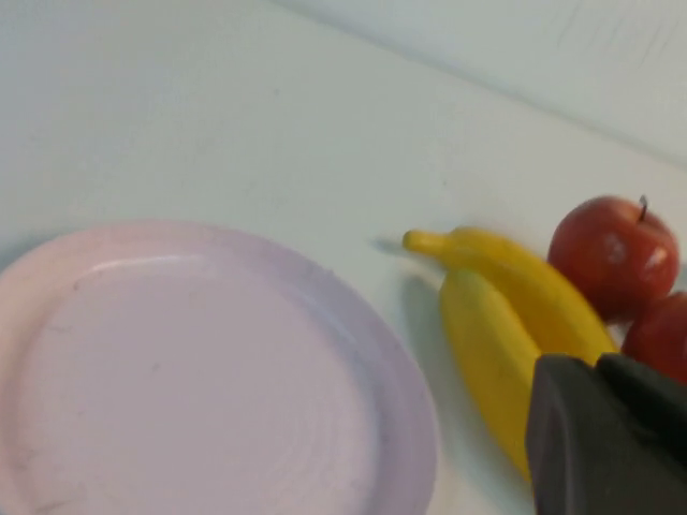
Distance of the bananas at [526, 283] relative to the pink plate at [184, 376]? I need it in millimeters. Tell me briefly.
Best guess: 214mm.
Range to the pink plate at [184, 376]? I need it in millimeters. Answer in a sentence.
It's 266mm away.
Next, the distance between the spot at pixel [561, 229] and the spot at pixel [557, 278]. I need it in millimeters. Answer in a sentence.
They're about 60mm apart.
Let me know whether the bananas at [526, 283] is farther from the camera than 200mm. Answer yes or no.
Yes.
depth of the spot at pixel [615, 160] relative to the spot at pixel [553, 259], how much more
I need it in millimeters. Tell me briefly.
By about 250mm.
